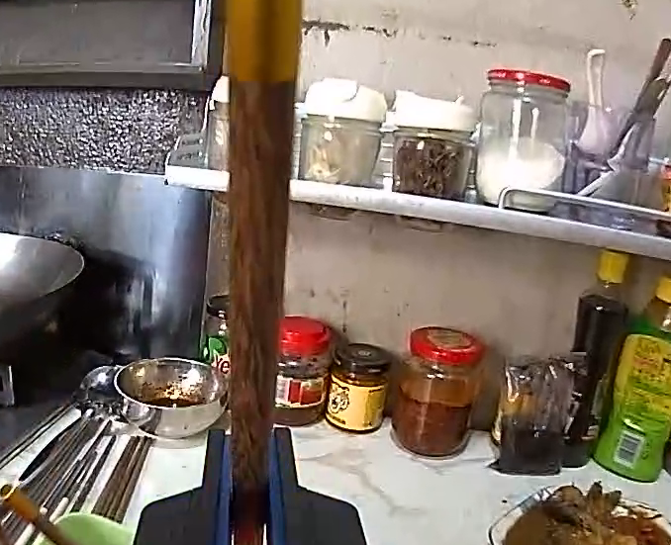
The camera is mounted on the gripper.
1. Which is more close to camera, point [519, 227] or point [219, 347]?
Point [519, 227]
2. How far from the camera would you say point [481, 404] is?
73.3 cm
3. Tell me the distance between point [519, 227] and point [481, 404].
27.4 cm
4. What's the depth to point [570, 398]?
64.9 cm
5. In the actual world, point [570, 398] is how far from point [86, 357]?
61.3 cm
6. Is the gap between the camera and point [406, 484] smaller than 86 cm? Yes or no?
Yes
